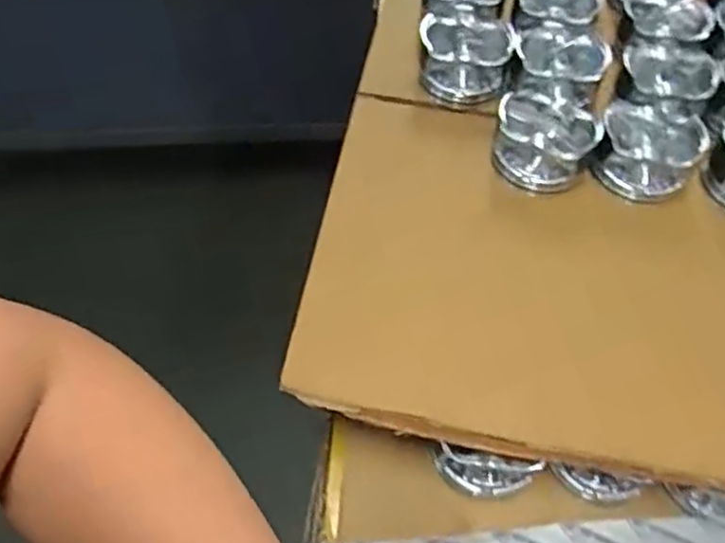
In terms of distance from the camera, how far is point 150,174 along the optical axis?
1.639 m

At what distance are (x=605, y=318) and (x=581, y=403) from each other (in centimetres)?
8.5

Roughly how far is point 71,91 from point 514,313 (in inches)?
48.11

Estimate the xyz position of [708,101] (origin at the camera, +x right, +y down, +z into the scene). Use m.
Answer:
(0.301, -0.148, 0.566)

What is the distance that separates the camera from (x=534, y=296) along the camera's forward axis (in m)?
0.615

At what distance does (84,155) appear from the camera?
1.608 metres

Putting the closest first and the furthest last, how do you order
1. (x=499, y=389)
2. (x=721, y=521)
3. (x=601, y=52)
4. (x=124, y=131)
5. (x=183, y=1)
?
1. (x=721, y=521)
2. (x=601, y=52)
3. (x=499, y=389)
4. (x=183, y=1)
5. (x=124, y=131)

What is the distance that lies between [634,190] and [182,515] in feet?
1.386

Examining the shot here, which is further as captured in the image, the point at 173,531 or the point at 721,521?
the point at 721,521

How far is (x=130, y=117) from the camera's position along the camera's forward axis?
148.8 cm

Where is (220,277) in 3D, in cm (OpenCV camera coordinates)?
(-15.8, 0.6, 76.7)

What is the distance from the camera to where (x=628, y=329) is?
60.8 centimetres

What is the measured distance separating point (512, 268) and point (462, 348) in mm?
92

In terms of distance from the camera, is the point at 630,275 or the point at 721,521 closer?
the point at 721,521

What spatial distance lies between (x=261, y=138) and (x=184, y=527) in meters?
1.322

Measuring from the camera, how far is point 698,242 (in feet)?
1.873

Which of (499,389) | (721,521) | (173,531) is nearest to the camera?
(173,531)

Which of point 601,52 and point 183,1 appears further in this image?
point 183,1

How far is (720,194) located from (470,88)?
231mm

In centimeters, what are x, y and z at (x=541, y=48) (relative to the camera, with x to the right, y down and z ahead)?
(16.0, -20.0, 59.2)

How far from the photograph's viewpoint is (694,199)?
1.823 feet

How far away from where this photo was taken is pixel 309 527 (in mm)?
465

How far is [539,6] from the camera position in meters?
0.634
